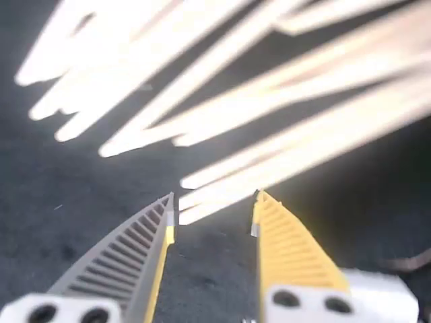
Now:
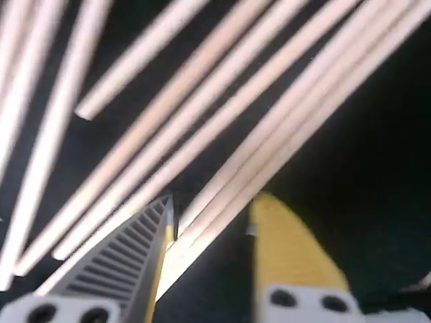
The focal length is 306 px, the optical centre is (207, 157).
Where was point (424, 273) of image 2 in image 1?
[418, 252]
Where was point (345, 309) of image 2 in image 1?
on the gripper
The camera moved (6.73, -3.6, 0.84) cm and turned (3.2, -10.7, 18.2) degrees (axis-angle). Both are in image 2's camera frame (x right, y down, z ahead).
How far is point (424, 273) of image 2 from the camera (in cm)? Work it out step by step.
Same point in image 1: (418, 252)
Lens distortion: small
Corrected for the turn = (418, 252) rotated by (-3.2, 10.7, -18.2) degrees = (547, 194)
Parallax in x = 547 - 424 = 123 px
Pixels from centre = 547 - 207 = 340 px
Depth = (focal length × move right - pixels from centre × move ahead) / parallax = (306 × 6.73 - 340 × 0.84) / 123 = (2059.38 - 285.6) / 123 = 1773.78 / 123 = 14.4 cm
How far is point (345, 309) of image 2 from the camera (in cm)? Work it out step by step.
Same point in image 1: it moves with the camera, so can't triangulate
Estimated depth ≈ 7.3 cm
